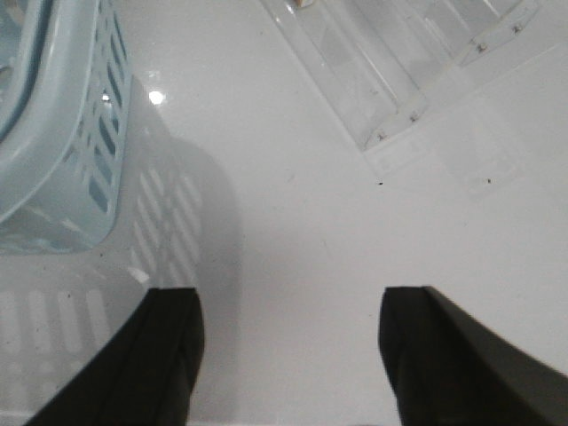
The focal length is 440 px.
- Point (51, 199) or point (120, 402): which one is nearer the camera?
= point (120, 402)
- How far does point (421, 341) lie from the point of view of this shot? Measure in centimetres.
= 9
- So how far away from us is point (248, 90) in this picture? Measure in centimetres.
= 37
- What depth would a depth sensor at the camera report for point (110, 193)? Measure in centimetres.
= 30
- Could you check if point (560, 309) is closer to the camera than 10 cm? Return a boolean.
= false
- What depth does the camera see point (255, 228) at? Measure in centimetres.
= 33
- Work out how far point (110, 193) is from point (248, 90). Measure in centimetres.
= 14
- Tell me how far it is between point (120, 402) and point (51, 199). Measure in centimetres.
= 15
